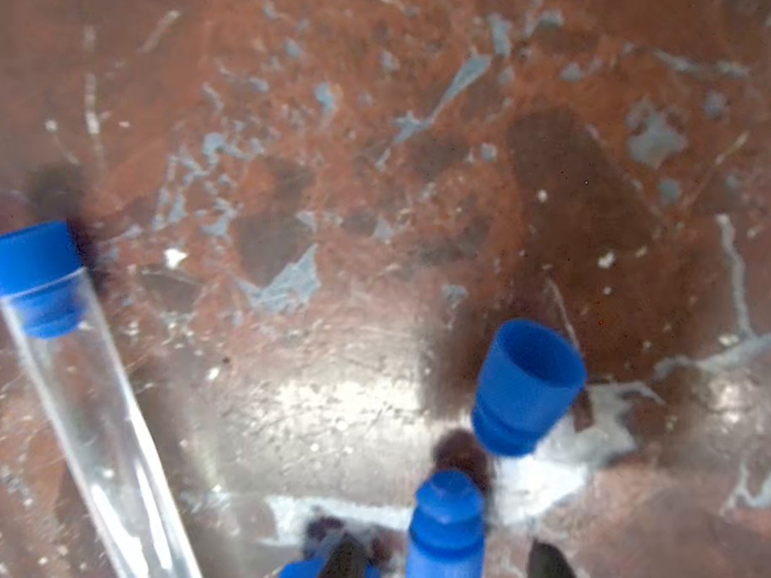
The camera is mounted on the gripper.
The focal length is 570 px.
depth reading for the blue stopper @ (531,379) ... 0.09 meters
